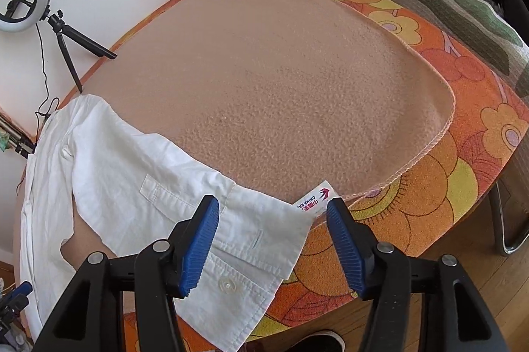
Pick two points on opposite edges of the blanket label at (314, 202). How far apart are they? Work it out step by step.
Physical span ≈ 2.2 cm
Endpoints: (304, 211), (333, 189)
Span in pixels = √((333 − 304)² + (211 − 189)²) = 36 px
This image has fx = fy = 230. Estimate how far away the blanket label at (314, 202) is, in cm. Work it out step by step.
Depth = focal length × physical span / span in pixels = 230 × 2.2 / 36 = 14.1 cm
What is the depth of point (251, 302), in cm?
11.7
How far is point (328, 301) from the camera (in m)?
0.110
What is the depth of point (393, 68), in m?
0.160
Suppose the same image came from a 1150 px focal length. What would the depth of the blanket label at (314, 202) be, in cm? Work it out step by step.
Depth = focal length × physical span / span in pixels = 1150 × 2.2 / 36 = 70.3 cm
